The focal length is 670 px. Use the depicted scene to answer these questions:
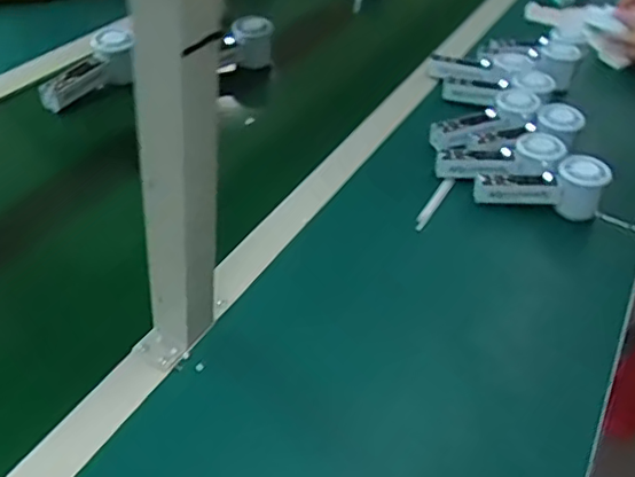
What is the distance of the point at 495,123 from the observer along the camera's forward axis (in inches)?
34.91

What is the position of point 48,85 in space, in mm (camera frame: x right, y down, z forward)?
(-346, -197, 857)

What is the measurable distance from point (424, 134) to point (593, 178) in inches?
8.71

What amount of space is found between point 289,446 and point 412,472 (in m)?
0.10

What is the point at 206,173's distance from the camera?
0.49m

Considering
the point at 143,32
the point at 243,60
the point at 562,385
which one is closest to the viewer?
the point at 143,32

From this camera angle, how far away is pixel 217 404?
1.893 ft

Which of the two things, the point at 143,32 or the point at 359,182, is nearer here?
the point at 143,32

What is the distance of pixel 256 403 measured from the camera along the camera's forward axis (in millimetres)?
580

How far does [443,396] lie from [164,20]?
1.288ft

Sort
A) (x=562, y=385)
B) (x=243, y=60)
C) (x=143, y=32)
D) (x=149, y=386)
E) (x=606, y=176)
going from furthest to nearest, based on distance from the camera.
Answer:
(x=243, y=60) > (x=606, y=176) > (x=562, y=385) > (x=149, y=386) > (x=143, y=32)

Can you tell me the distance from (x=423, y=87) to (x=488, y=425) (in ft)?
2.02

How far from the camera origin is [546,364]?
678 mm

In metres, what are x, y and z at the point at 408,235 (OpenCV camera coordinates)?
(0.103, -0.003, 0.756)

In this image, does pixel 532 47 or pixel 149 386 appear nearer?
pixel 149 386

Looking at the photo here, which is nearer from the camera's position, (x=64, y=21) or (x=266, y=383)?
(x=266, y=383)

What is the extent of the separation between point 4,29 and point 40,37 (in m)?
0.06

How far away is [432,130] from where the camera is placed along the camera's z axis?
2.900 ft

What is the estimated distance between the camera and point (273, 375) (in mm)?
602

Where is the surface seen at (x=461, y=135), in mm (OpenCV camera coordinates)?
(188, -134, 870)

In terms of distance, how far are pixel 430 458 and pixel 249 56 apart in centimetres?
64.6

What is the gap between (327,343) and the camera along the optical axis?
25.25 inches

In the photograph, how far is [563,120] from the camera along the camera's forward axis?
85.6 cm
